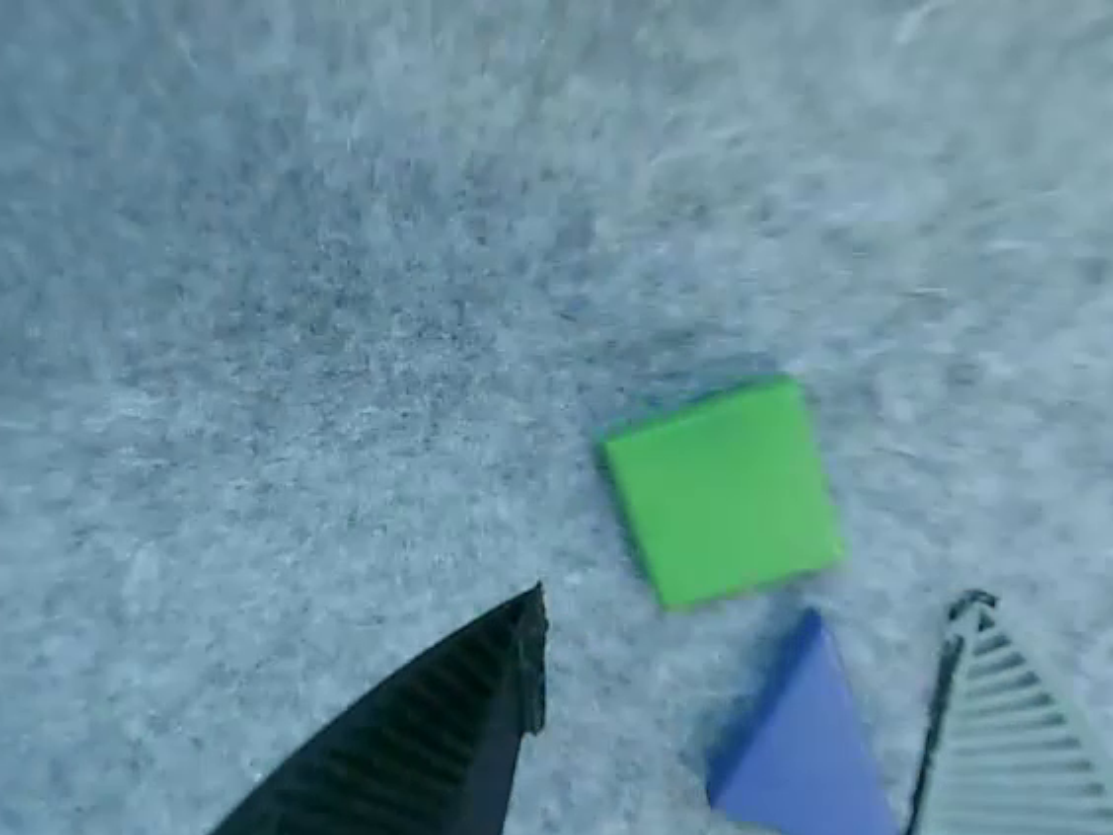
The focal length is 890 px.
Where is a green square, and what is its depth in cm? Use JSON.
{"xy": [721, 492], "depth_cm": 15.5}
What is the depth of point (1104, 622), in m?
0.172
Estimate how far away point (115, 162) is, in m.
0.148
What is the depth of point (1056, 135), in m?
0.144
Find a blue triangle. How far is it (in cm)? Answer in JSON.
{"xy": [802, 751], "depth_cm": 17.3}
